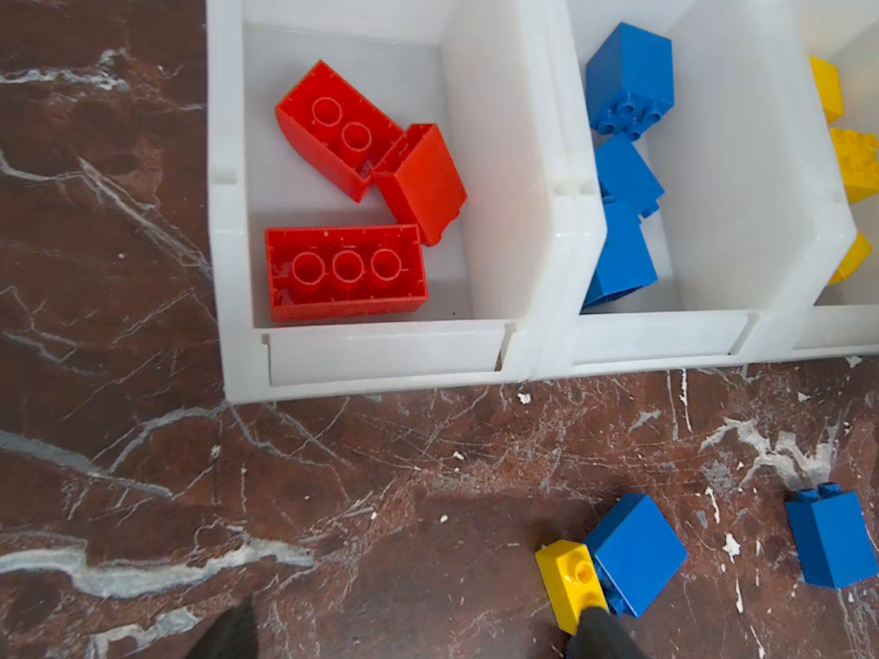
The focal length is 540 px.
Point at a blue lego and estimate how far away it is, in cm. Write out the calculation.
Pixel: (834, 545)
Edge pixels: (797, 546), (865, 526)
Apparent size = sqrt((865 - 797)**2 + (546 - 526)**2) = 71 px
Real size ~ 3.6 cm
Distance = focal length * real size / apparent size = 540 * 3.6 / 71 = 27.4 cm
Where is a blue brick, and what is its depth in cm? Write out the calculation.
Pixel: (637, 551)
Edge pixels: (603, 587), (666, 520)
Apparent size = sqrt((666 - 603)**2 + (587 - 520)**2) = 92 px
Real size ~ 4.1 cm
Distance = focal length * real size / apparent size = 540 * 4.1 / 92 = 24.1 cm
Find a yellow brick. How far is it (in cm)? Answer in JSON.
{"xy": [563, 562], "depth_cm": 22.1}
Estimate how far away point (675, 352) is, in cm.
24.0
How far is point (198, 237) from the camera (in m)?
0.23
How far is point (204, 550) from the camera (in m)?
0.20
